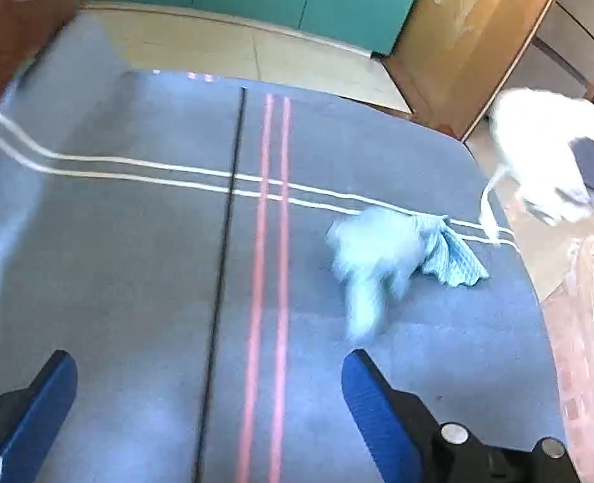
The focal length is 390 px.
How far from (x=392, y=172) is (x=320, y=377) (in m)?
0.19

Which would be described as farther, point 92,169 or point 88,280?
point 92,169

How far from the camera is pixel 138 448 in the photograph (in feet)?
0.47

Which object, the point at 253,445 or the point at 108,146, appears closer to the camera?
the point at 253,445

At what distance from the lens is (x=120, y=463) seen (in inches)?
5.35

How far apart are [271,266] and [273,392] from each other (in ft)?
0.24

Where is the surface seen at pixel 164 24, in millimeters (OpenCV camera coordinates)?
(-454, -825, 1222)

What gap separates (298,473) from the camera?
16.2cm

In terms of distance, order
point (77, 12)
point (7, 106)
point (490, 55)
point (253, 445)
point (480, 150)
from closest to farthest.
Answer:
point (253, 445) → point (7, 106) → point (77, 12) → point (490, 55) → point (480, 150)

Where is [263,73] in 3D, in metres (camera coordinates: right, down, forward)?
(-0.092, -0.561, 1.200)

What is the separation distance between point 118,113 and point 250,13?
1363 mm

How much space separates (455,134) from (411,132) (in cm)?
96.5

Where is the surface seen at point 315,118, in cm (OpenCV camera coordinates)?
(1.9, -10.4, 31.8)

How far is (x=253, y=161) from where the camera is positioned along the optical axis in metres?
0.27

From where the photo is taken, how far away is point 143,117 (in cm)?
26.2

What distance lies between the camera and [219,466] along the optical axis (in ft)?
0.50

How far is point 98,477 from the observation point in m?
0.13

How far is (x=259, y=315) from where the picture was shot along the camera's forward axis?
205 millimetres

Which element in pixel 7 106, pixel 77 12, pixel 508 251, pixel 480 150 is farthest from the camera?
pixel 480 150

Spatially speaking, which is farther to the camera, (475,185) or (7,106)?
(475,185)

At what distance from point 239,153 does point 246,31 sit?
1.34m

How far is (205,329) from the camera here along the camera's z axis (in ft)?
0.62
